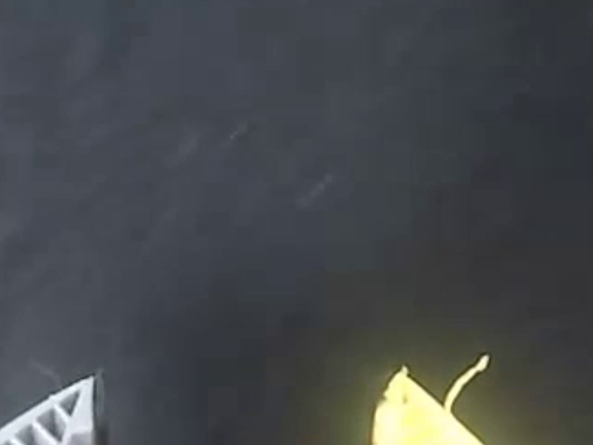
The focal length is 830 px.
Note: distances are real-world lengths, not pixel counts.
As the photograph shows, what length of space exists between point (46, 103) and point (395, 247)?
0.068 m

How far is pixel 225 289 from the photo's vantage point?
146mm

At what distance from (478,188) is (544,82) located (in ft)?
0.074

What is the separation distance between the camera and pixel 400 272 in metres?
0.149

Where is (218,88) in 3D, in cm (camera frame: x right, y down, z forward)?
(-1.4, -2.4, 15.3)

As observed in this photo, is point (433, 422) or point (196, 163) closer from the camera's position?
point (433, 422)

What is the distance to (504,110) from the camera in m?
0.156

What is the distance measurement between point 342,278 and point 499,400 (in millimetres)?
34

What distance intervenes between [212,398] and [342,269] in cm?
3.2

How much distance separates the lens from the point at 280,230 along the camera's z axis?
0.489ft

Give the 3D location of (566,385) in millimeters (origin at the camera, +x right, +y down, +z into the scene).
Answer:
(46, 28, 148)

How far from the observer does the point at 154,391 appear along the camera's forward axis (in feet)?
0.467

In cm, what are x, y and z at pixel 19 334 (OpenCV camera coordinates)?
(-4.9, 2.0, 14.2)

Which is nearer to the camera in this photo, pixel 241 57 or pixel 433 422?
pixel 433 422

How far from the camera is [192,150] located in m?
0.150

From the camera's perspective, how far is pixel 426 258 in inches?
5.92

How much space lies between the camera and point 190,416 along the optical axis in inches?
5.60

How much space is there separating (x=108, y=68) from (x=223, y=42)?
2.2 centimetres

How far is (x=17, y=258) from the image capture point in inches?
5.69
